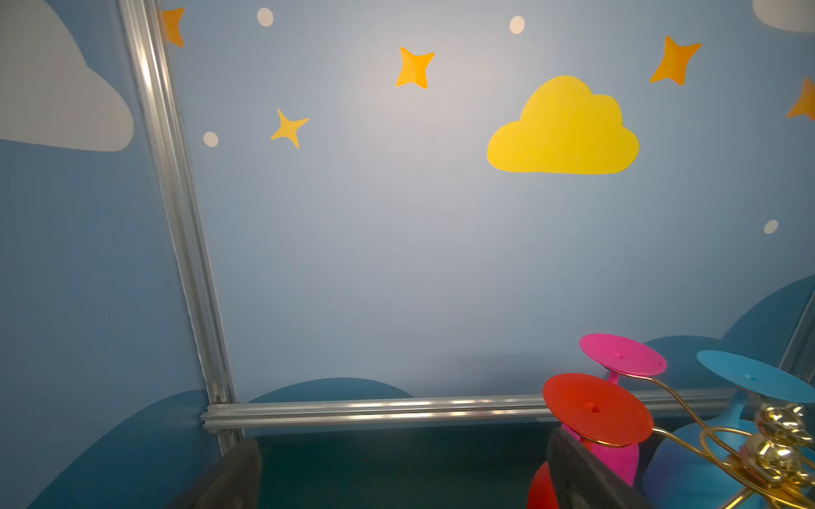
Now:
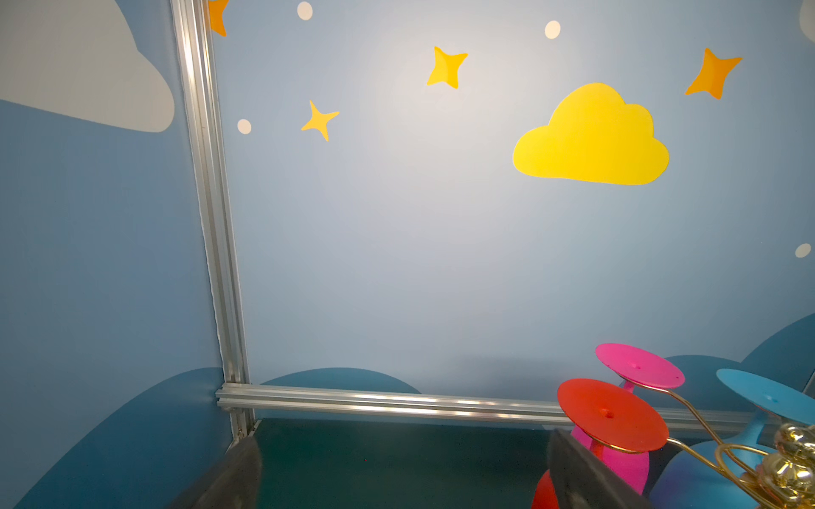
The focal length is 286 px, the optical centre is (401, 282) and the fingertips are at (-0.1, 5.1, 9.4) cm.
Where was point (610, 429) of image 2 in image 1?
[596, 424]
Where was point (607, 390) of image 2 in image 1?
[591, 383]
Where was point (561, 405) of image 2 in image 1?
[547, 403]
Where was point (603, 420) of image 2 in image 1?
[589, 415]
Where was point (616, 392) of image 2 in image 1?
[601, 384]
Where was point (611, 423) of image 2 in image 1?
[597, 418]
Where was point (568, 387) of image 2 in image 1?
[553, 384]
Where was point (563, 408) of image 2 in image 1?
[549, 406]
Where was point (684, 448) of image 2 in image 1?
[669, 436]
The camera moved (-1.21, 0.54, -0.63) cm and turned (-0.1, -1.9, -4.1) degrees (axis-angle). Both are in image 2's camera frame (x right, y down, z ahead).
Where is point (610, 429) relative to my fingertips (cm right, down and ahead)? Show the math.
Same point in image 1: (596, 424)
Lens distortion: small, but non-square pixels can throw off triangulation
Depth by eye ≈ 21.1 cm
Right of the camera ≈ 15.4 cm
Down from the camera ≈ 10.0 cm
From the fingertips = (right, down, depth) − fingertips = (15.4, 10.0, 21.1) − (-0.1, 5.1, 9.4) = (15.5, 4.9, 11.7) cm
Between the fingers? no
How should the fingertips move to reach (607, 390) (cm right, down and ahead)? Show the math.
Same point in image 1: (591, 383)
Lens distortion: small, but non-square pixels can throw off triangulation
Depth by eye ≈ 24.8 cm
Right of the camera ≈ 17.9 cm
Down from the camera ≈ 8.6 cm
From the fingertips = (right, down, depth) − fingertips = (17.9, 8.6, 24.8) − (-0.1, 5.1, 9.4) = (18.0, 3.5, 15.4) cm
Between the fingers? no
